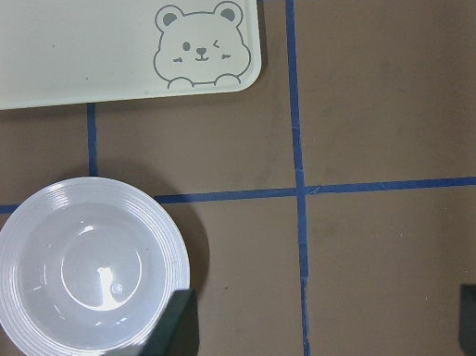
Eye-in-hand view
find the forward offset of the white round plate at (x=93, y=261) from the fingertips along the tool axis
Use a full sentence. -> Along where the gripper points, the separation between its tips and the white round plate at (x=93, y=261) is 33.8 cm.
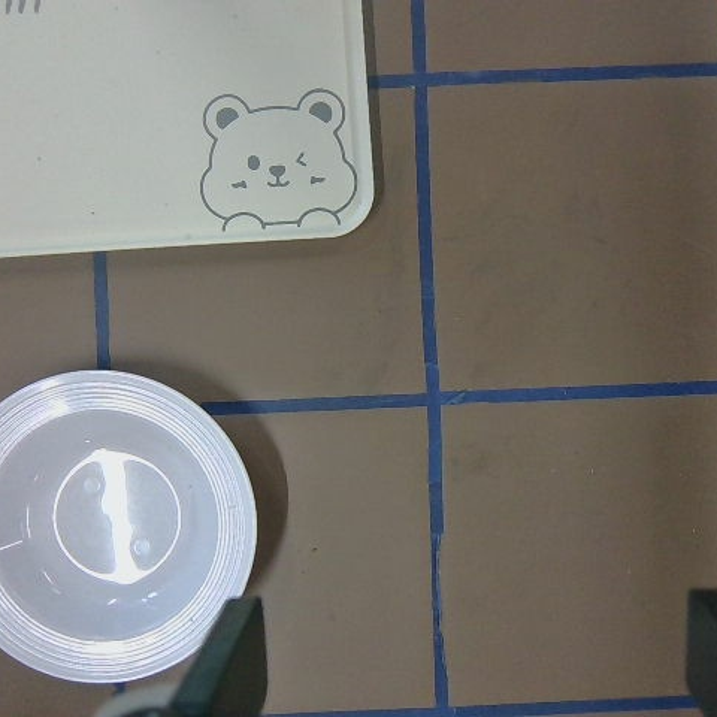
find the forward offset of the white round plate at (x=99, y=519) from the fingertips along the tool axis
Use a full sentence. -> Along where the gripper points, the separation between its tips and the white round plate at (x=99, y=519) is 35.1 cm.
